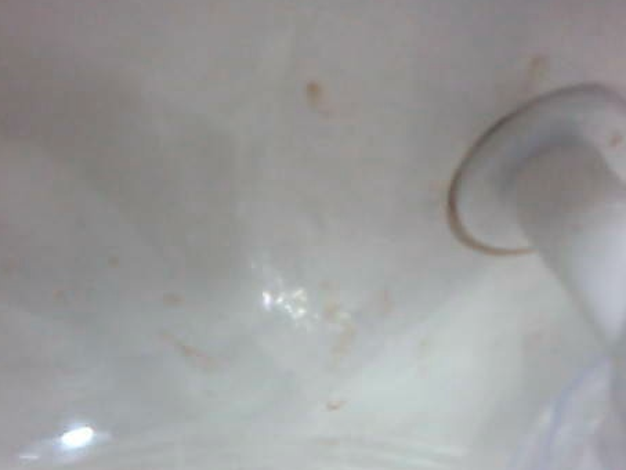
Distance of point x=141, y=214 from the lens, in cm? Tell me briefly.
Looking through the camera, point x=141, y=214 is about 8.9cm away.
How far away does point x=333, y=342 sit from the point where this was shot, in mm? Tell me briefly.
Point x=333, y=342 appears at a camera distance of 120mm.
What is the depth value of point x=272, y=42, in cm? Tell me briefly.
Seen from the camera, point x=272, y=42 lies at a depth of 7.7cm.
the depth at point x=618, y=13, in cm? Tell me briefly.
The camera is separated from point x=618, y=13 by 8.6cm.
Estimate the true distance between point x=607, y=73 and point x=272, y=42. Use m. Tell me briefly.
A straight line from point x=607, y=73 to point x=272, y=42 would be 0.050m long.
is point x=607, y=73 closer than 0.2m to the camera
Yes
